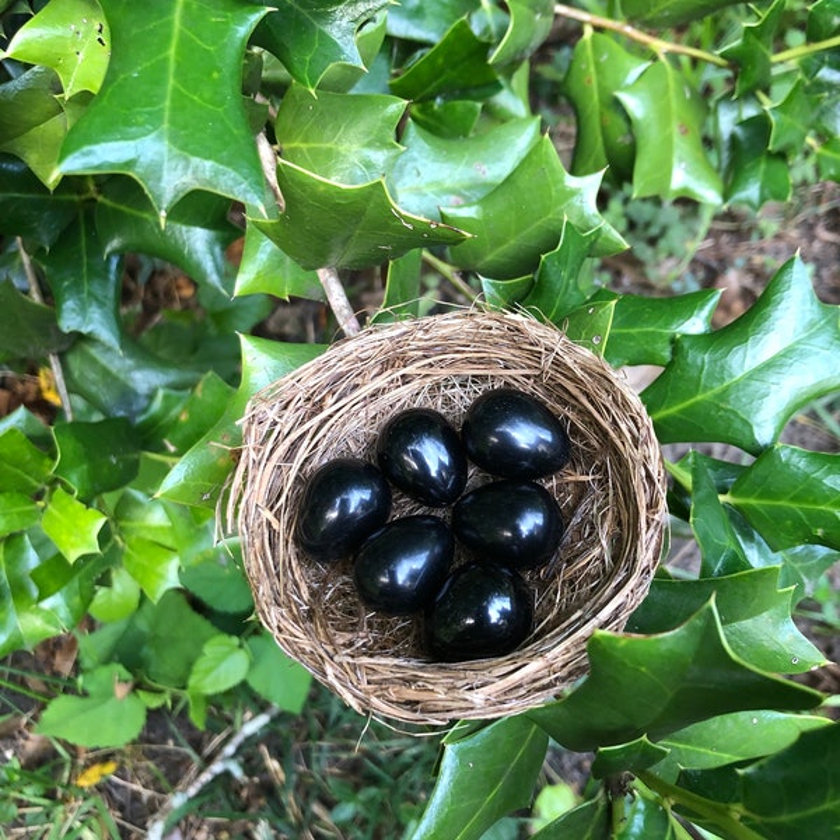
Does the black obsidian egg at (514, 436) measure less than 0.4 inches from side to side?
no
